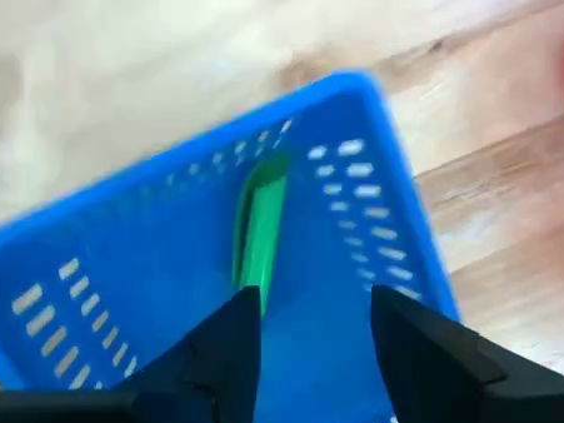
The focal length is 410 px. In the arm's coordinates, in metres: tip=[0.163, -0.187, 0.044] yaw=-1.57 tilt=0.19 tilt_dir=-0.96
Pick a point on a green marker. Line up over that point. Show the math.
Green marker: pixel (261, 225)
Spot straight below the gripper: (277, 241)
Gap right in the image ≈ -0.008 m
Gap up in the image ≈ 0.010 m
Image right, in the arm's axes = (cos(yaw), sin(yaw)) = (cos(-1.57), sin(-1.57)) = (0.001, -1.000)
Image up, in the arm's axes = (-sin(yaw), cos(yaw)) = (1.000, 0.001)
Move = gap right × image right + gap up × image up = -0.008 × (0.001, -1.000) + 0.010 × (1.000, 0.001) = (0.010, 0.008) m
New position = tip + move = (0.163, -0.187) + (0.010, 0.008) = (0.173, -0.179) m
Distance to move = √(0.010² + 0.008²) = 0.013 m
Already lined up (within 0.02 m)? 0.013 < 0.02, so yes
